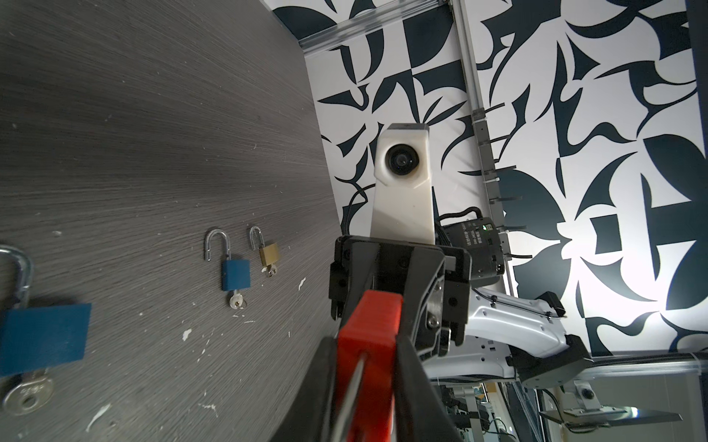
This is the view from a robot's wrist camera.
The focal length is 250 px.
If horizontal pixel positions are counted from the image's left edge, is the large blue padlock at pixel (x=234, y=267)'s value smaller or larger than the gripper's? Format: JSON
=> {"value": "smaller"}
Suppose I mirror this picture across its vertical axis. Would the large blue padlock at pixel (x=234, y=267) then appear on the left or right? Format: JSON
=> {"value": "right"}
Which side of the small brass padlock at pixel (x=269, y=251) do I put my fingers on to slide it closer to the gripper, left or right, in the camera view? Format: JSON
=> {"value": "left"}
